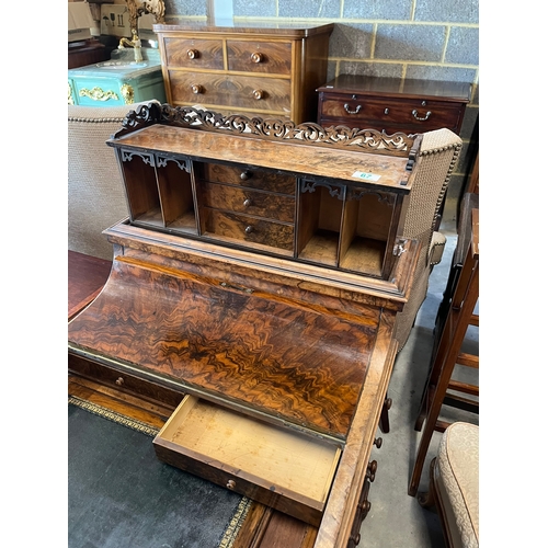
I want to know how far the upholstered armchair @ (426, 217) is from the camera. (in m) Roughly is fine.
Approximately 1.7 metres.
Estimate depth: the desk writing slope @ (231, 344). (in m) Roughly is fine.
Approximately 1.3 metres.
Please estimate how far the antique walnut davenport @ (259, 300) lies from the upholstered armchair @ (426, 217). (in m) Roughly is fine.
Approximately 0.6 metres.
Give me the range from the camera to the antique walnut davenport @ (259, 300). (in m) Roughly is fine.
Approximately 1.4 metres.
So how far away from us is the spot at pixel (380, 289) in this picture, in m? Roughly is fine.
Approximately 1.3 metres.
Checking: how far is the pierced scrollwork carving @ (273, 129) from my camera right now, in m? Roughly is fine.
Approximately 1.4 metres.
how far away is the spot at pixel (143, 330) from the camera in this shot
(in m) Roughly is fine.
Approximately 1.4 metres.
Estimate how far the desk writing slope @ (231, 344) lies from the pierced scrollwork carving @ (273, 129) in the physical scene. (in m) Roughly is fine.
Approximately 0.5 metres.
